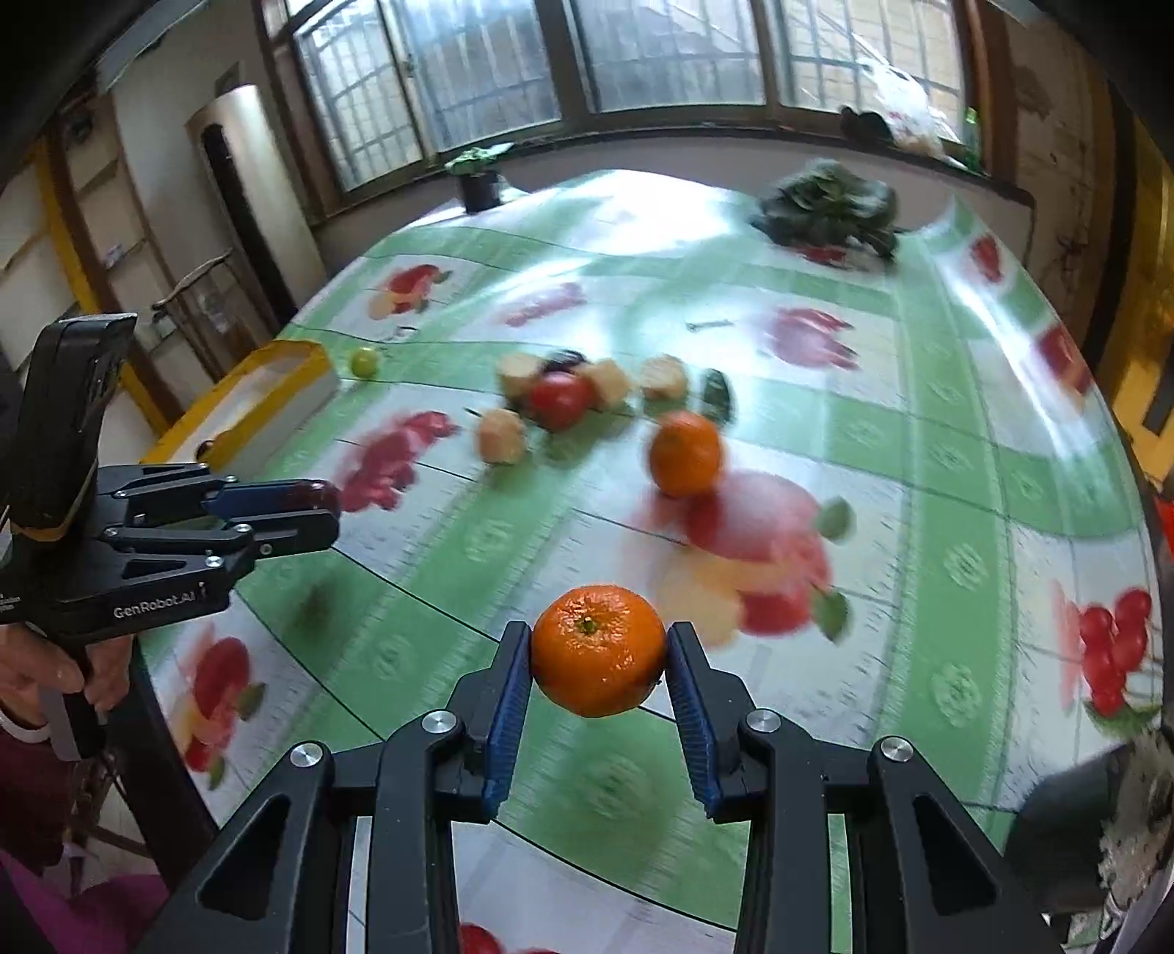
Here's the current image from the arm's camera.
**Which of the tomato at pixel (560, 398) or the orange at pixel (596, 643) would a ball rolled straight from the camera at constant speed hit first, if aimed at each in turn?**
The orange

**If the lens is focused on the orange at pixel (596, 643), should I tell the photographer to turn the focus farther or nearer to sharpen the tomato at pixel (560, 398)?**
Farther

**Suppose you tipped the photo onto its side so its top edge faced right. Which of the orange at pixel (596, 643) or the tomato at pixel (560, 398) would sit nearer the right edge?**
The tomato

